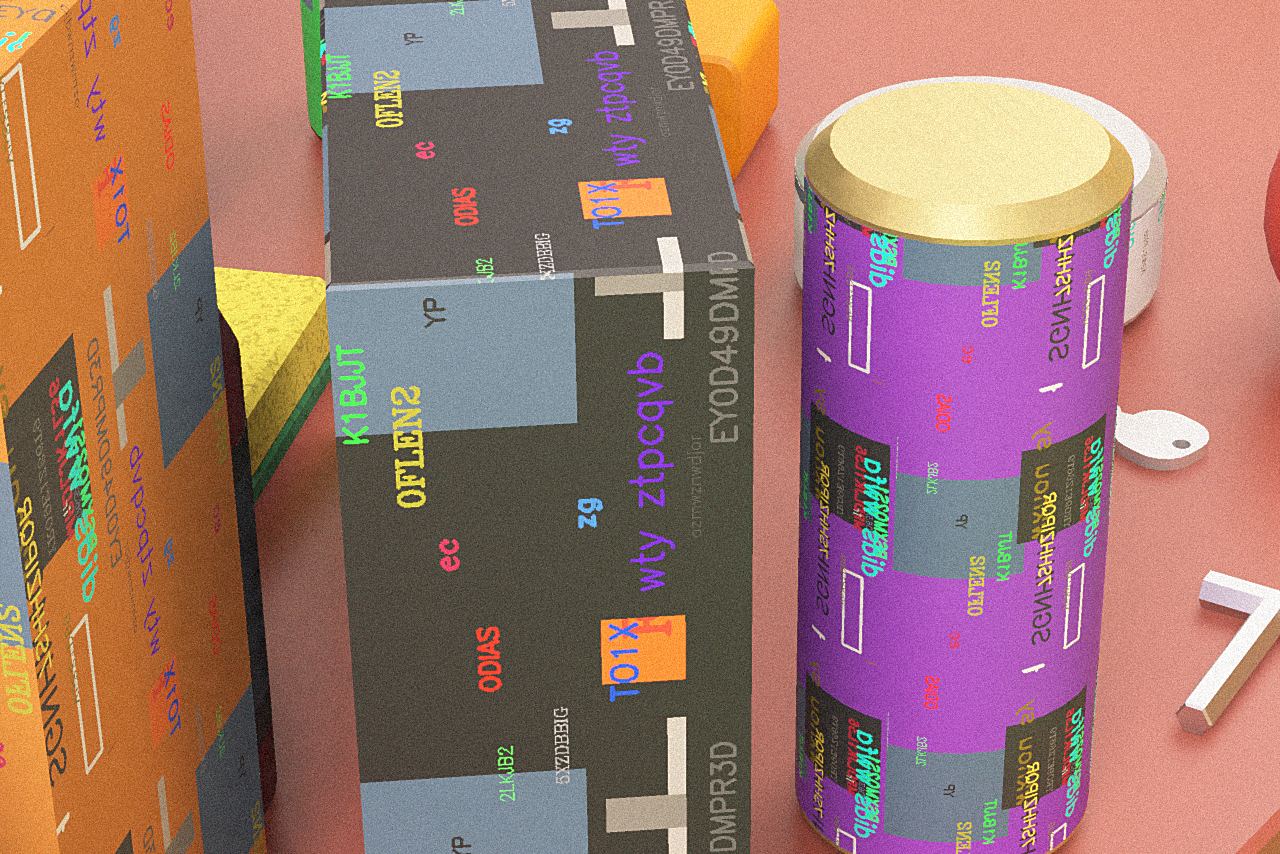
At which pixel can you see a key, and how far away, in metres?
[1160,439], 0.698 metres

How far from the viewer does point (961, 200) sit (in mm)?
508

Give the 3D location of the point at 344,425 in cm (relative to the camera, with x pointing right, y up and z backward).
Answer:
(-4.1, 0.0, -45.2)

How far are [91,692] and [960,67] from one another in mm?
457

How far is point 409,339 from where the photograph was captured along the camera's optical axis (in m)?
0.446

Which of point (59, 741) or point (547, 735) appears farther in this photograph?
point (547, 735)

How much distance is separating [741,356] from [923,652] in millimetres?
111

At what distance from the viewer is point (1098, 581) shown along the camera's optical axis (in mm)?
557

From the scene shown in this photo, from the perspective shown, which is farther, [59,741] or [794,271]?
[794,271]

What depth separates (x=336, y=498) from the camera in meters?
0.687

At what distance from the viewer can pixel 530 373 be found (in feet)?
1.479

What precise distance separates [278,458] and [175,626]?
20.8 cm

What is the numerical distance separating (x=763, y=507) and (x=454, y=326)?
0.244m

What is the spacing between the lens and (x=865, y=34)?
886 millimetres

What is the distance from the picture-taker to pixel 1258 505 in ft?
2.233

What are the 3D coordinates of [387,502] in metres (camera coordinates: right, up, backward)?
(-0.035, -0.011, -0.459)

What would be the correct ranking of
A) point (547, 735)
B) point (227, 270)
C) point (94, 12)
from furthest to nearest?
point (227, 270), point (547, 735), point (94, 12)

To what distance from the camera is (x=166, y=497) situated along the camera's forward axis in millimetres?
480
